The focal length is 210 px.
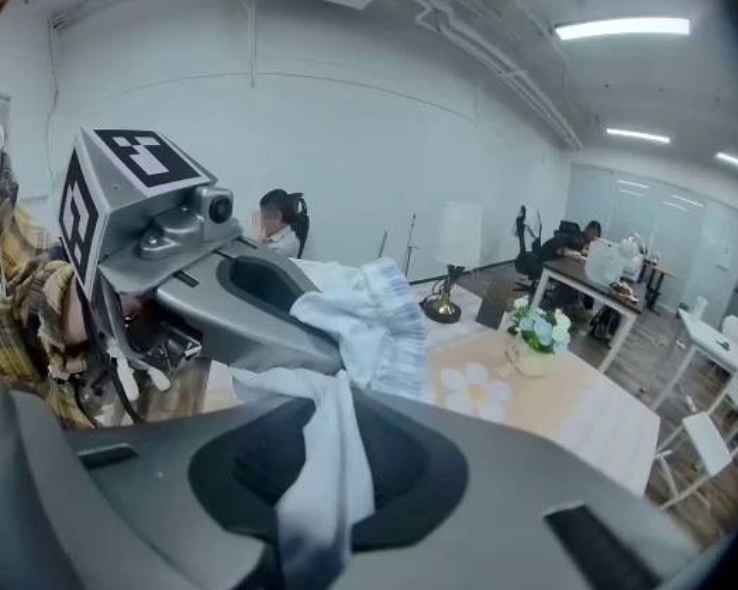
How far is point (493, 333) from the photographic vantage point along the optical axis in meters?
0.66

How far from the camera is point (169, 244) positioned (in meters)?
0.08

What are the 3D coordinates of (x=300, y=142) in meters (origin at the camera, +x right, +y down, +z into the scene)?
(-0.498, -1.179, 1.346)

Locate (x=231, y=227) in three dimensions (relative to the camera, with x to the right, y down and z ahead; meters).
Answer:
(-0.093, -0.046, 0.122)

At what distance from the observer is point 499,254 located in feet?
10.94

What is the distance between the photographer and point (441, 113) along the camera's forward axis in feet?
5.83

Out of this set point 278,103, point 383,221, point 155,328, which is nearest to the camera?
point 155,328

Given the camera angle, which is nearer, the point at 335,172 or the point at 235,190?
the point at 235,190

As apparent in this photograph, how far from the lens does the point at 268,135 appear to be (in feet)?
3.97

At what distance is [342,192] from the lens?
1.69 metres

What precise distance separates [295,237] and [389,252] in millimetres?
1219

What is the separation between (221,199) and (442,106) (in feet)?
8.80

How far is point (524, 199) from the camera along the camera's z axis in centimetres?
312.8

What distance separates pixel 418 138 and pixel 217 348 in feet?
7.84

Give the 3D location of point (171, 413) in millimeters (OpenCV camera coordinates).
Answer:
(-1167, 765, 878)

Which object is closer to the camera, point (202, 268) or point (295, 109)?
point (202, 268)

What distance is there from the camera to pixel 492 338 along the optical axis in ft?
2.08

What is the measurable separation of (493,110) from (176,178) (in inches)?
140.39

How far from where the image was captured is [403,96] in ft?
5.00

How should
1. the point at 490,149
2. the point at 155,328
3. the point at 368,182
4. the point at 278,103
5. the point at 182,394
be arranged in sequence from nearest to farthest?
the point at 155,328 < the point at 182,394 < the point at 278,103 < the point at 368,182 < the point at 490,149

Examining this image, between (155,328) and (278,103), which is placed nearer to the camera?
(155,328)

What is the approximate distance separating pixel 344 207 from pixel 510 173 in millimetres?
2766

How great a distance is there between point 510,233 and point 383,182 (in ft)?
8.81
